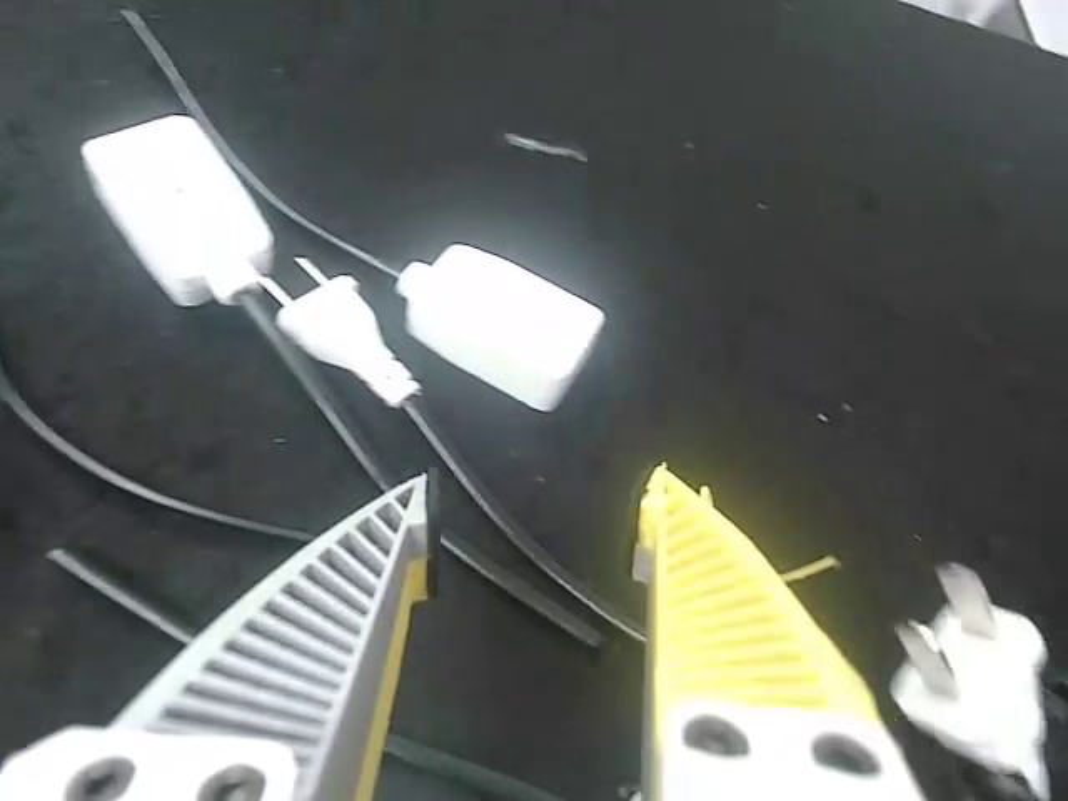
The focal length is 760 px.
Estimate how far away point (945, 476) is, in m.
0.24
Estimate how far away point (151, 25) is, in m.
0.27
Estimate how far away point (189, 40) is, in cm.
26.5
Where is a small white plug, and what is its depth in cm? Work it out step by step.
Position in the image: (327, 321)
Opposite edges: (303, 294), (417, 389)
Span in the image = √((417 - 303)² + (389 - 294)²) = 148 px
Physical span ≈ 4.0 cm
Depth = focal length · physical span / span in the image = 760 · 4.0 / 148 = 20.5 cm
